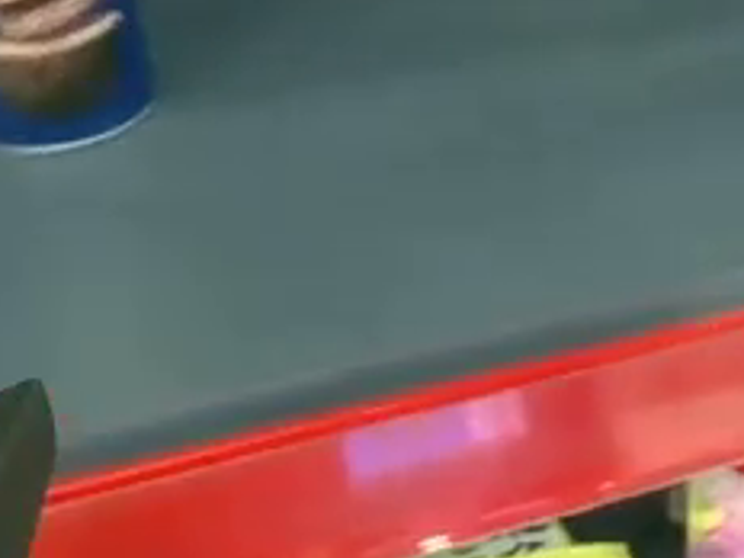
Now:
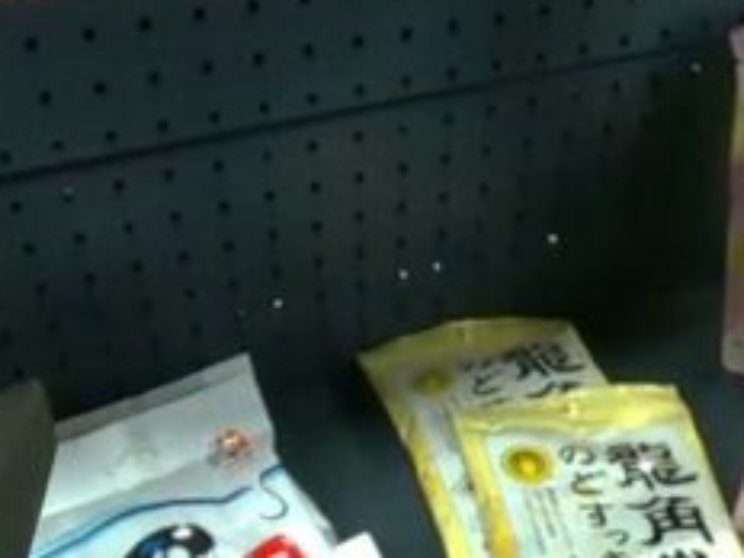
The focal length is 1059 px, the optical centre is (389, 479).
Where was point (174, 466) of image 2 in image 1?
out of view
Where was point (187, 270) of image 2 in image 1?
hidden
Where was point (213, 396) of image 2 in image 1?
out of view
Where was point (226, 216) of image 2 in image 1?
hidden
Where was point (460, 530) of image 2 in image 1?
out of view
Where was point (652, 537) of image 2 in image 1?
out of view
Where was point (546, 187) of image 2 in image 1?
hidden
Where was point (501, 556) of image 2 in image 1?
out of view
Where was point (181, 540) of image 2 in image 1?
out of view
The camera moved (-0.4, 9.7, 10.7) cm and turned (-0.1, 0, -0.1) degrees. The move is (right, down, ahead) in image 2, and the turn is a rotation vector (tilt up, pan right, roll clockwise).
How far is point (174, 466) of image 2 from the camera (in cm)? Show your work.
Match in image 1: out of view, so can't triangulate
Estimated depth ≈ 51.6 cm
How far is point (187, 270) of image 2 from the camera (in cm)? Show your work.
Match in image 1: hidden, so can't triangulate
Estimated depth ≈ 55.2 cm
